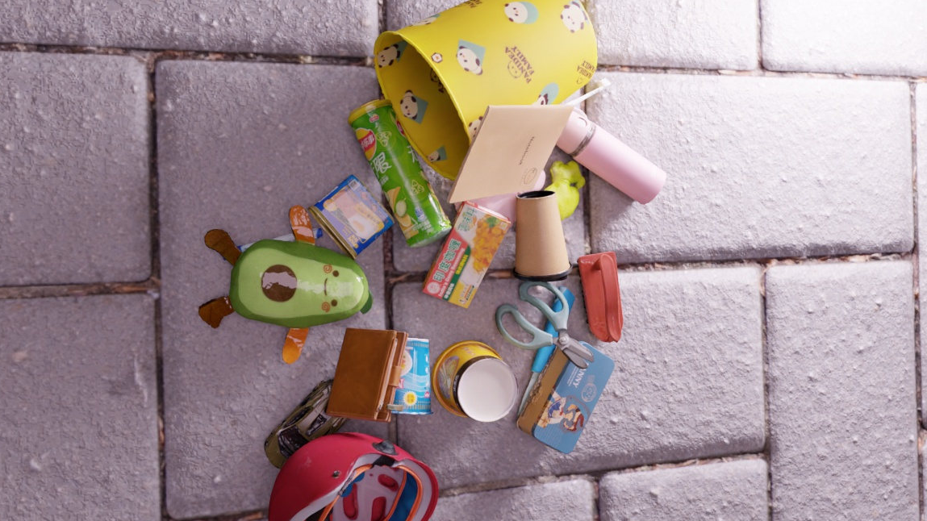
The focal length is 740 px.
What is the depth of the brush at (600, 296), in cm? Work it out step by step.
Edge pixels: (596, 253), (607, 342)
Real size across the line of sight ≈ 14.3 cm
Size in the image = sqrt((607 - 596)^2 + (342 - 253)^2) = 90 px
Distance from the camera = focal length * real size / size in the image = 740 * 14.3 / 90 = 117.6 cm
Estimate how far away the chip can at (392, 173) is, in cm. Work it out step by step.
Edge pixels: (364, 103), (433, 242)
Real size across the line of sight ≈ 22.8 cm
Size in the image = sqrt((433 - 364)^2 + (242 - 103)^2) = 155 px
Distance from the camera = focal length * real size / size in the image = 740 * 22.8 / 155 = 108.9 cm
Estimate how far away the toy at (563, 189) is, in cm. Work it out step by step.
Edge pixels: (574, 160), (560, 219)
Real size across the line of sight ≈ 9.7 cm
Size in the image = sqrt((574 - 560)^2 + (219 - 160)^2) = 61 px
Distance from the camera = focal length * real size / size in the image = 740 * 9.7 / 61 = 117.7 cm
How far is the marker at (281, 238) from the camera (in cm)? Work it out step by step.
Edge pixels: (237, 247), (323, 232)
Real size across the line of sight ≈ 12.7 cm
Size in the image = sqrt((323 - 237)^2 + (247 - 232)^2) = 87 px
Distance from the camera = focal length * real size / size in the image = 740 * 12.7 / 87 = 108.0 cm
